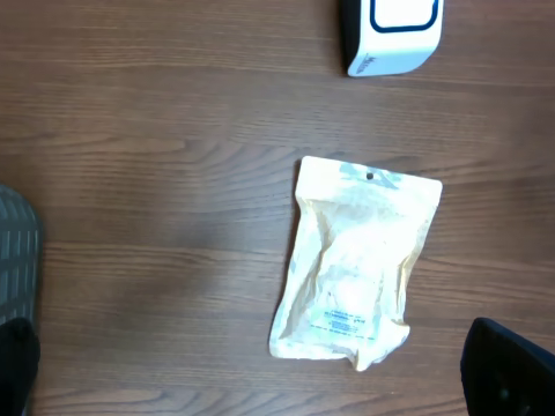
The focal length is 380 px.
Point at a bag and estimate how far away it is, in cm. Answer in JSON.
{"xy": [368, 206], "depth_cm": 42.1}
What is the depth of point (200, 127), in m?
0.437
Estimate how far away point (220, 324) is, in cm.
42.9
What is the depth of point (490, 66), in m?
0.462
